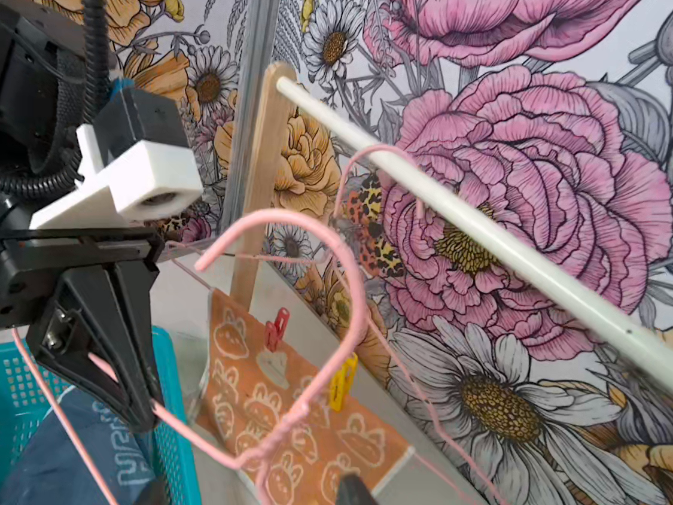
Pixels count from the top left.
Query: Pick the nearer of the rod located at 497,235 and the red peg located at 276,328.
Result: the rod
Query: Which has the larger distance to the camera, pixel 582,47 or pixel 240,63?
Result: pixel 240,63
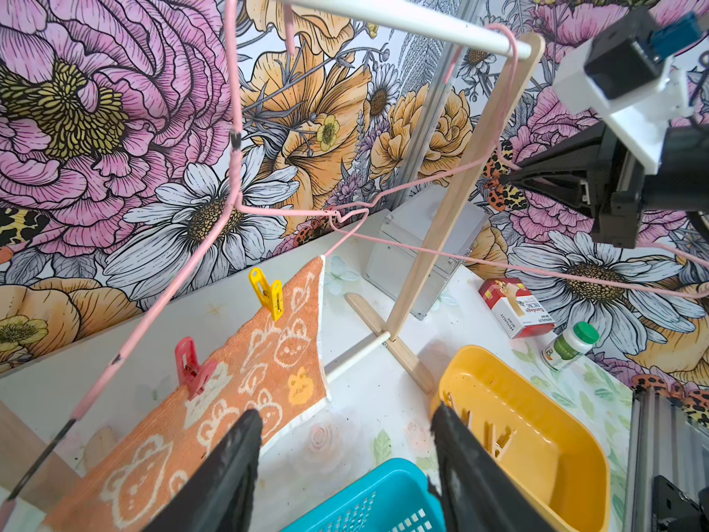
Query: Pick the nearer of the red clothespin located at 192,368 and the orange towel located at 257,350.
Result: the red clothespin
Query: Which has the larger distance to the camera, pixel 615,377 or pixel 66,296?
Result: pixel 615,377
